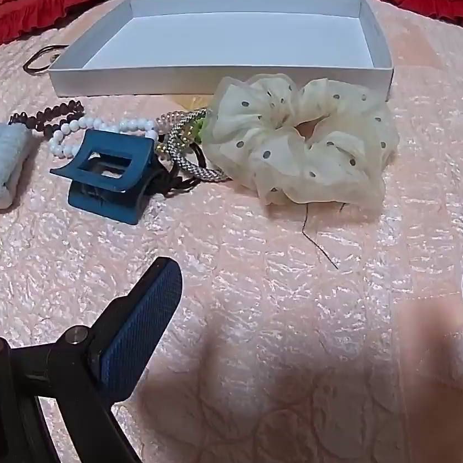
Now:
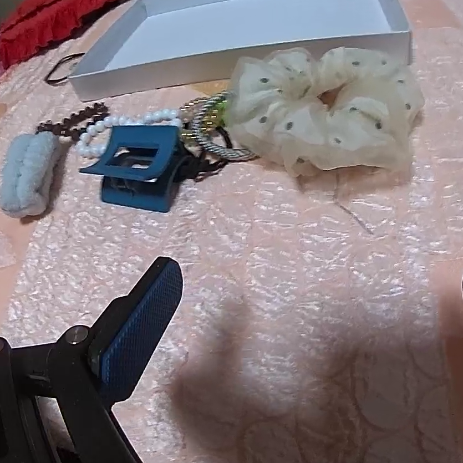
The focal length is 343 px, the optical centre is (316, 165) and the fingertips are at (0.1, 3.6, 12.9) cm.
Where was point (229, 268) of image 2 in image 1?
[193, 289]
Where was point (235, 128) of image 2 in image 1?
[210, 148]
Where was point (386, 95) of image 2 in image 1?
[364, 131]
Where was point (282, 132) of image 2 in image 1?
[258, 159]
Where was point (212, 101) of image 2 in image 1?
[190, 117]
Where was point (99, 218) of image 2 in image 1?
[65, 222]
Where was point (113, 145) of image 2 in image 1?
[86, 149]
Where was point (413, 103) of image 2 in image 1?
[388, 142]
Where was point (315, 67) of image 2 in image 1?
[296, 96]
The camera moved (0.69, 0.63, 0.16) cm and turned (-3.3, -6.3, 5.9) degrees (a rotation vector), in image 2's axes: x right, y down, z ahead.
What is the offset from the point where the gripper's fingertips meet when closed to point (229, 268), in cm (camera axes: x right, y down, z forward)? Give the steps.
In image 1: (193, 289)
Lens distortion: too large to triangulate
Depth by eye ≈ 17.0 cm
Right of the camera ≈ -4.6 cm
Down from the camera ≈ 5.4 cm
From the fingertips = (right, down, depth) - fingertips = (-4.6, 5.4, 17.0) - (0.1, 3.6, 12.9) = (-4.7, 1.8, 4.1) cm
Would the fingertips close on that exact spot? no
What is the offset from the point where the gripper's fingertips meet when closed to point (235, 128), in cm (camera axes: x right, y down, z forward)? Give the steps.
In image 1: (210, 148)
Lens distortion: too large to triangulate
Depth by eye ≈ 20.8 cm
Right of the camera ≈ -5.1 cm
Down from the camera ≈ -2.3 cm
From the fingertips = (right, down, depth) - fingertips = (-5.1, -2.3, 20.8) - (0.1, 3.6, 12.9) = (-5.2, -5.9, 7.9) cm
Would the fingertips close on that exact spot? no
